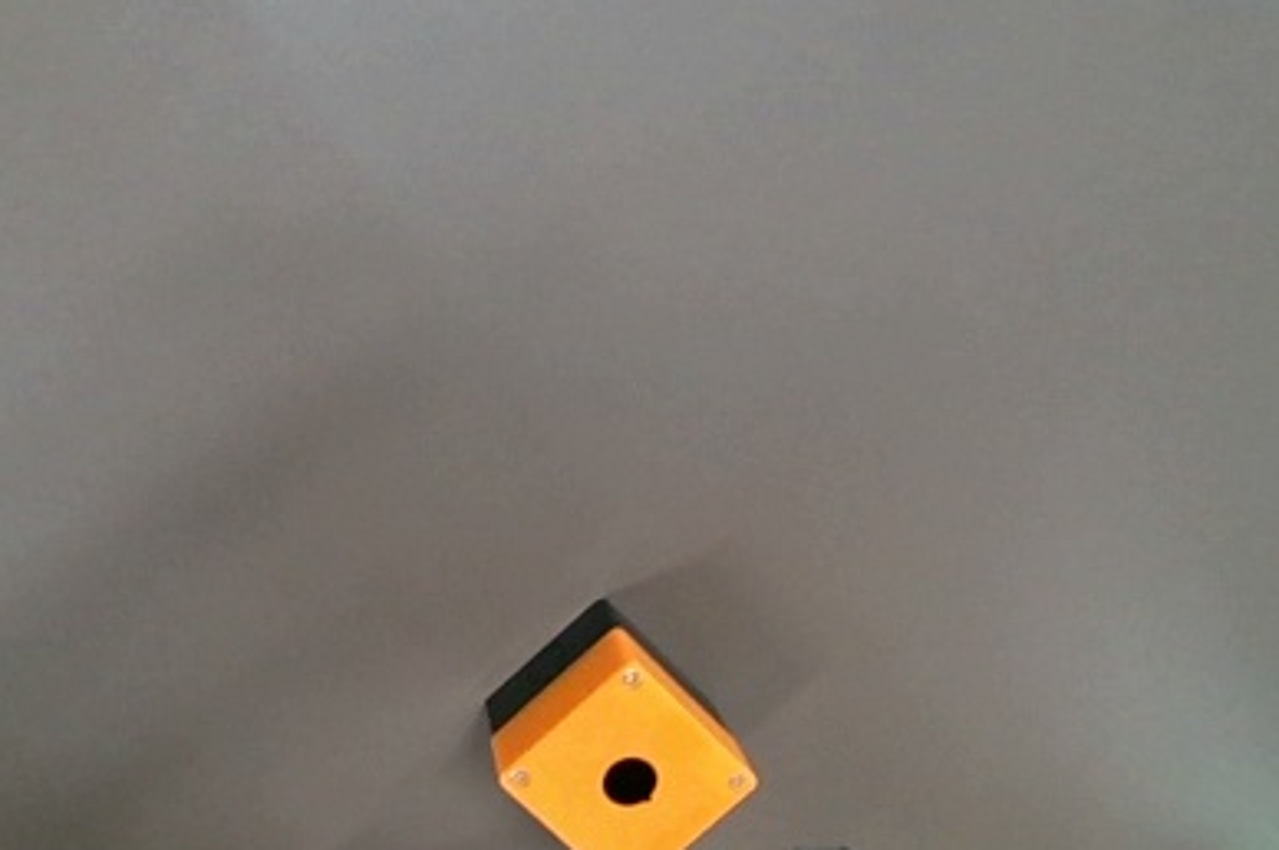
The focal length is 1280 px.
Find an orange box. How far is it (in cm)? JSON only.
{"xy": [611, 752], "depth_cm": 49.3}
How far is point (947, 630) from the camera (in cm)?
56.4
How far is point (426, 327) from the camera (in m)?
0.505
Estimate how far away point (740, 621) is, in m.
0.553
